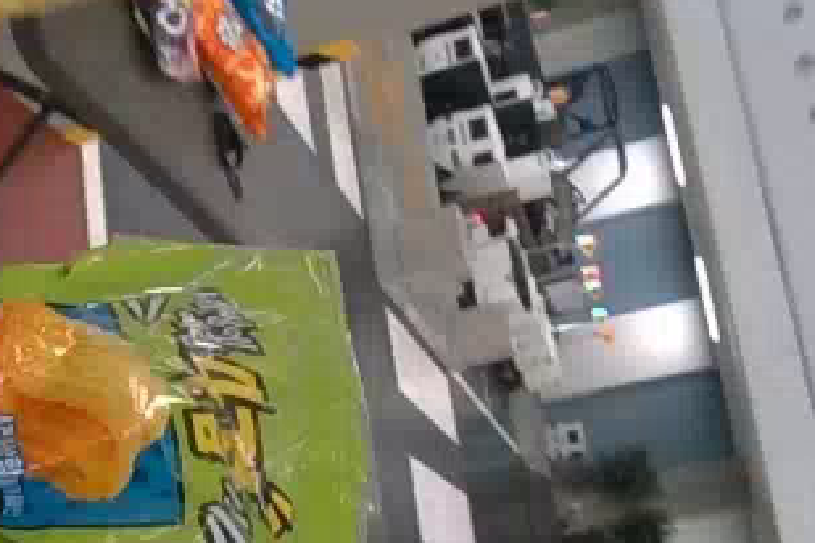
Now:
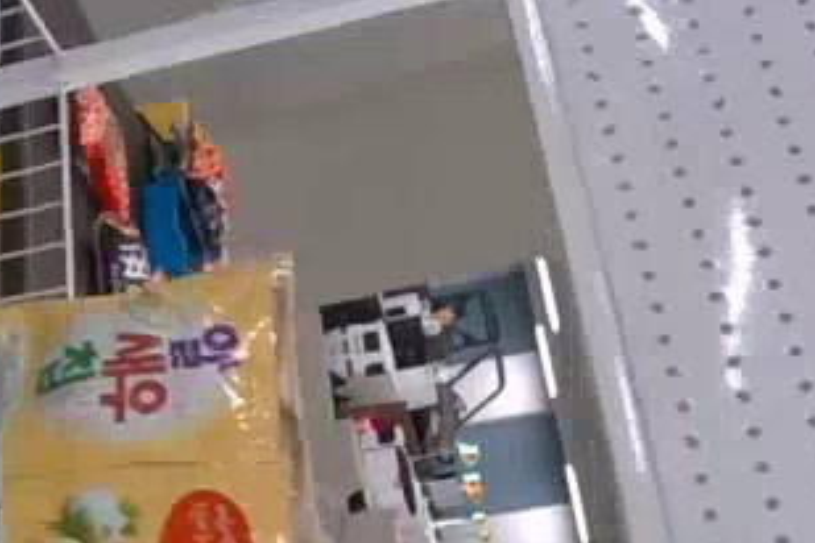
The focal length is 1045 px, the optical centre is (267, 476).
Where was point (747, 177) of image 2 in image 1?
out of view
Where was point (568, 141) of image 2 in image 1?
out of view
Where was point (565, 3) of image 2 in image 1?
out of view
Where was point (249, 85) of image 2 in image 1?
out of view
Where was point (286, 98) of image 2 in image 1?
out of view
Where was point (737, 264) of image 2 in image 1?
out of view
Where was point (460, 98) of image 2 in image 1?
out of view
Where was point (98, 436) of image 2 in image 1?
out of view
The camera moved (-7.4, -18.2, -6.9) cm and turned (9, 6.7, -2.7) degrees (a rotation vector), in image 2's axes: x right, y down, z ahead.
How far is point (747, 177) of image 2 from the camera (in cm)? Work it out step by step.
Same point in image 1: out of view, so can't triangulate
Depth by eye ~ 45.9 cm
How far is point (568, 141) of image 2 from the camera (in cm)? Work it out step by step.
Same point in image 1: out of view, so can't triangulate
Depth by eye ~ 48.6 cm
